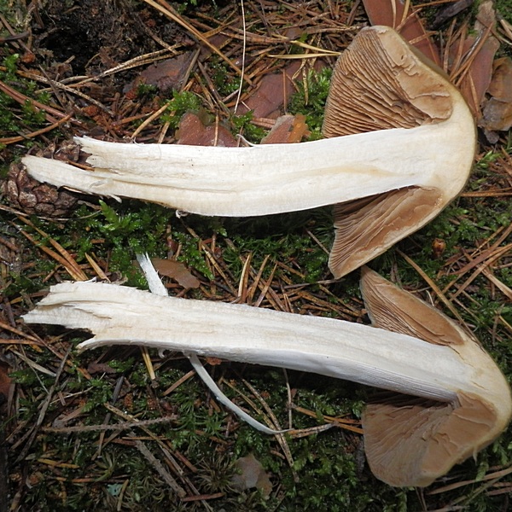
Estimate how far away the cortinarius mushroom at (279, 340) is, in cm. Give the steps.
Edges: (60, 283), (465, 460)
Actual span ≈ 20.3 cm
Span in the image = sqrt((465 - 60)^2 + (460 - 283)^2) = 442 px
Focal length ≈ 470 px
Depth = focal length * actual span / span in the image = 470 * 20.3 / 442 = 21.6 cm
